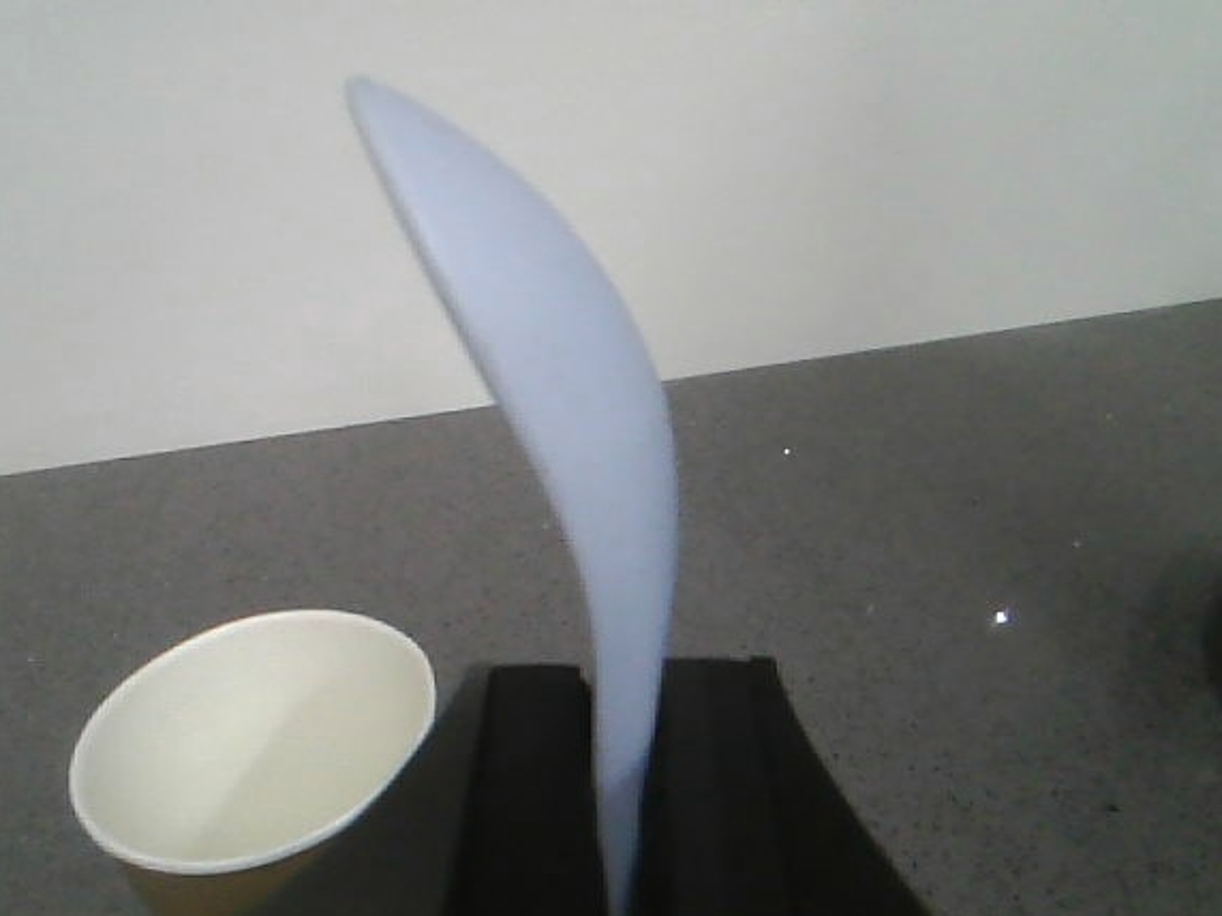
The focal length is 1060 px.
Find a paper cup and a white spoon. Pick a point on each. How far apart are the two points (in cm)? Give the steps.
Paper cup: pixel (249, 739), depth ≈ 31.4 cm
White spoon: pixel (570, 409), depth ≈ 9.1 cm
Offset in the image plane ≈ 13.5 cm
Depth offset = 31.4 − 9.1 = 22.3 cm
Straight-line distance = √(offset in the image plane² + depth offset²) = √(13.5² + 22.3²) = 26.1 cm
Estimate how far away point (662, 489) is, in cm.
10.0
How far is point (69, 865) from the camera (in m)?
0.394
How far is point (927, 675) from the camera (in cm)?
46.2
